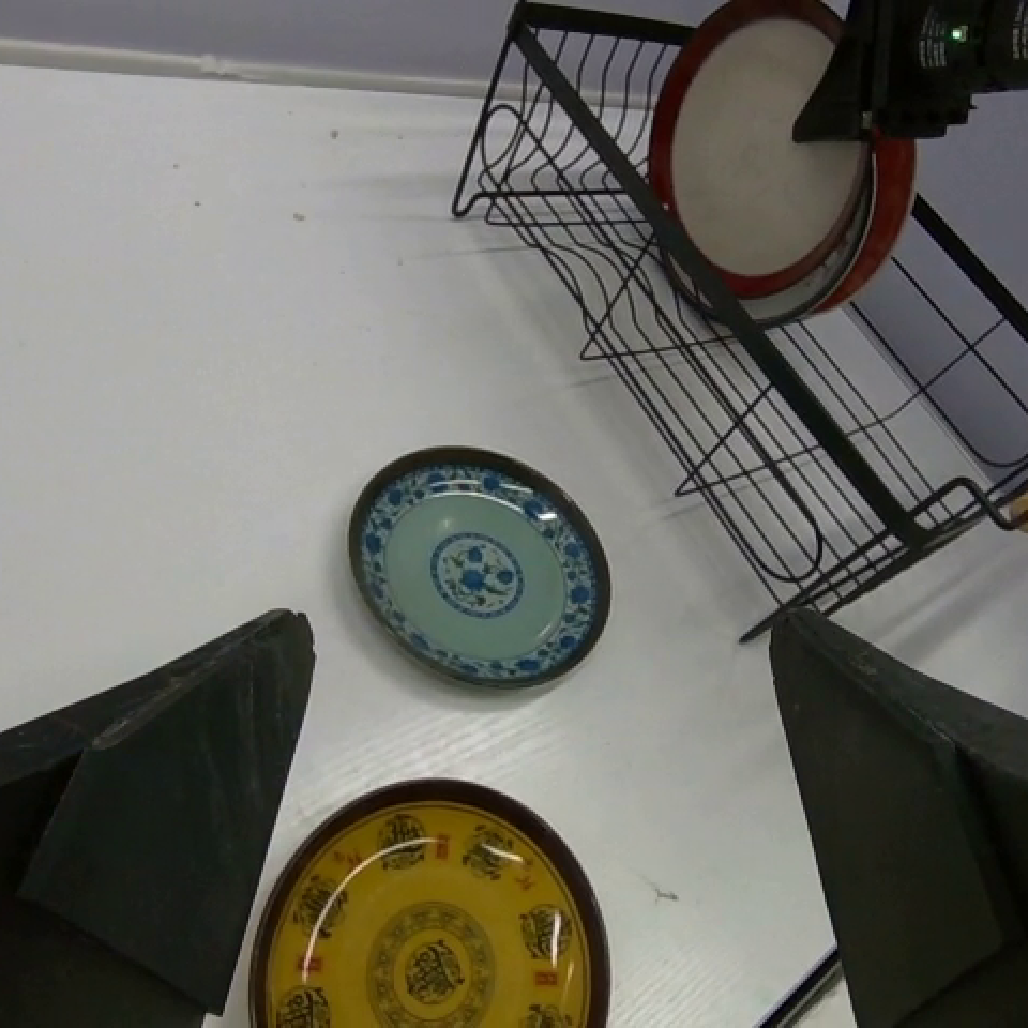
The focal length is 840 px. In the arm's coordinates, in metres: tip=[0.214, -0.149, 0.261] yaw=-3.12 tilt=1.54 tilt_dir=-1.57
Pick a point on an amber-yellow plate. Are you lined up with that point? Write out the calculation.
Amber-yellow plate: pixel (435, 909)
Going straight down, the gripper lands at: (299, 911)
Offset right in the image ≈ 0.057 m
Offset up in the image ≈ 0.008 m
Image right, in the arm's axes = (cos(yaw), sin(yaw)) = (cos(-3.12), sin(-3.12)) = (-1.000, -0.022)
Image up, in the arm's axes = (-sin(yaw), cos(yaw)) = (0.022, -1.000)
Move = offset right · image right + offset up · image up = 0.057 · (-1.000, -0.022) + 0.008 · (0.022, -1.000) = (-0.057, -0.009) m
Target = tip + move = (0.214, -0.149) + (-0.057, -0.009) = (0.157, -0.158) m
Distance to move = √((-0.057)² + (-0.009)²) = 0.058 m
Lined up (within 0.02 m)? 0.058 ≥ 0.02, so no
